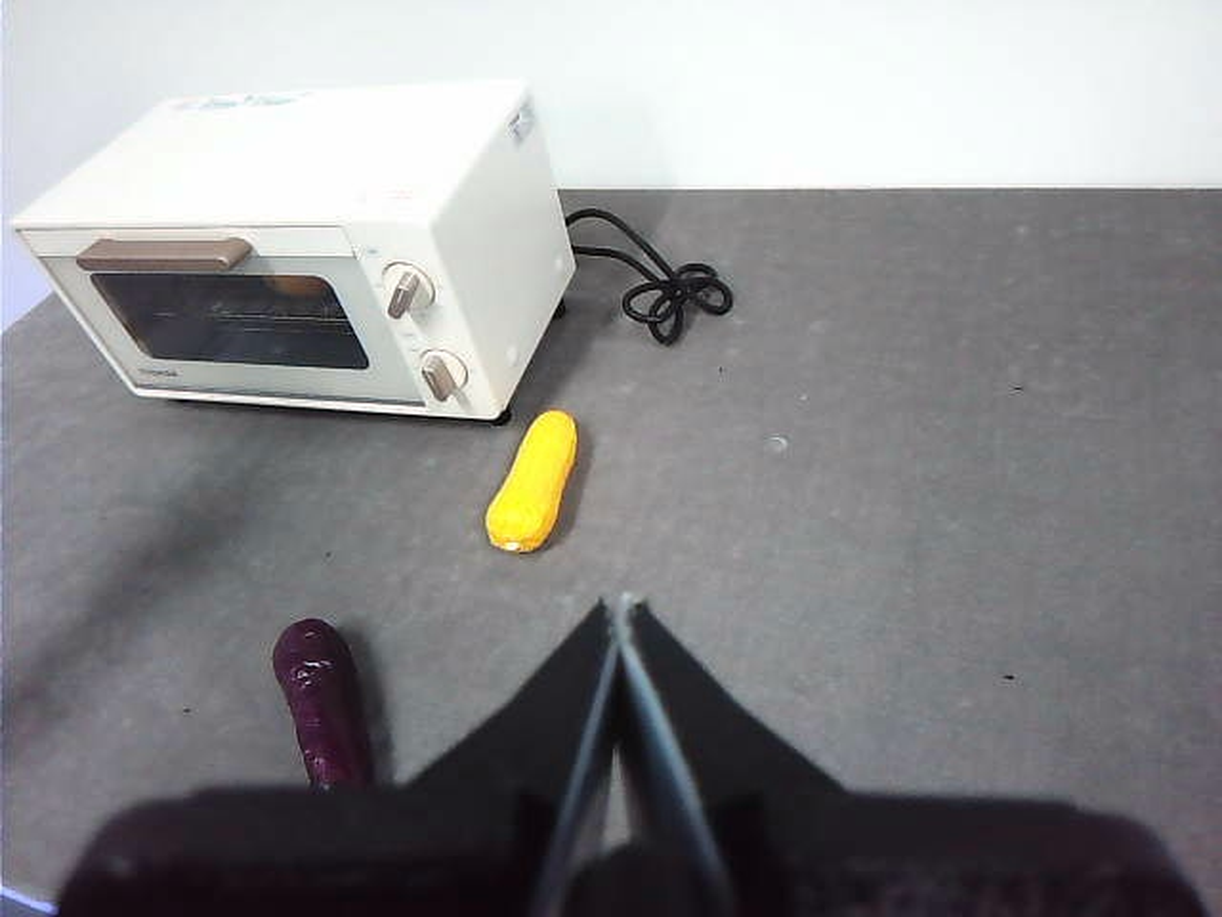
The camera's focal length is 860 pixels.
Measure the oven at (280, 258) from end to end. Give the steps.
True size ≈ 42.1 cm
Endpoints: (42, 265), (572, 250)
Size in pixels = sqrt((572 - 42)^2 + (265 - 250)^2) = 530 px
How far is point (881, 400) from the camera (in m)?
0.660
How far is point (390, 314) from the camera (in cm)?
58.9
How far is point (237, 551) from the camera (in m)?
0.656
